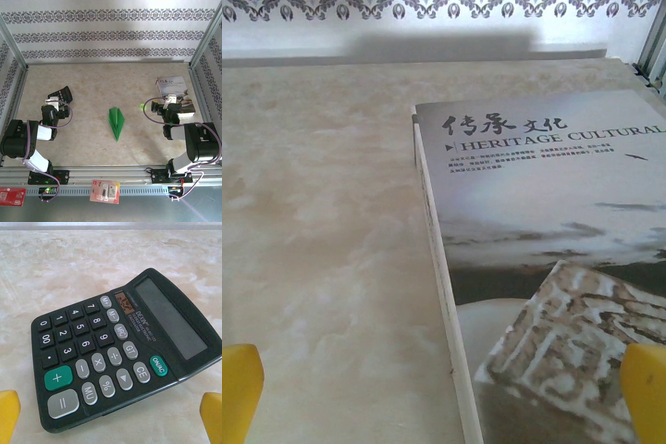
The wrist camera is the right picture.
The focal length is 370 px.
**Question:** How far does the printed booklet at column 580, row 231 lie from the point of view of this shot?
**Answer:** Roughly 7.1 in.

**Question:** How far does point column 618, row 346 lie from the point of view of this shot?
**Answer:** Roughly 5.5 in.

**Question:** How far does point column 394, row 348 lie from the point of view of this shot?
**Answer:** Roughly 7.0 in.

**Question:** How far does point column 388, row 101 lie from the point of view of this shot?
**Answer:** Roughly 13.5 in.

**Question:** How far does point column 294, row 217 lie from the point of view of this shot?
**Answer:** Roughly 9.3 in.

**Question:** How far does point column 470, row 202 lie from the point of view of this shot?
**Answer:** Roughly 7.6 in.

